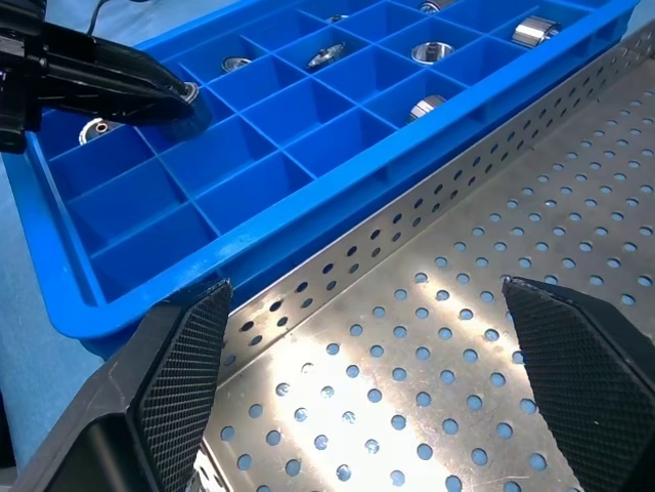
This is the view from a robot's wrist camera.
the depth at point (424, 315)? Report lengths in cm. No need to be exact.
Somewhere near 21 centimetres.

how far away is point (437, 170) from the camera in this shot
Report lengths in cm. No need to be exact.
The depth is 21 centimetres.

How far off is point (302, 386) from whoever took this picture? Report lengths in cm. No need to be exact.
It's 19 centimetres away.

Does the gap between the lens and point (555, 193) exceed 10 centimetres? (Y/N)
Y

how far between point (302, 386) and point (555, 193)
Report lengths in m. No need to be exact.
The distance is about 0.19 metres.

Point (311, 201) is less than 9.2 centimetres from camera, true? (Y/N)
N

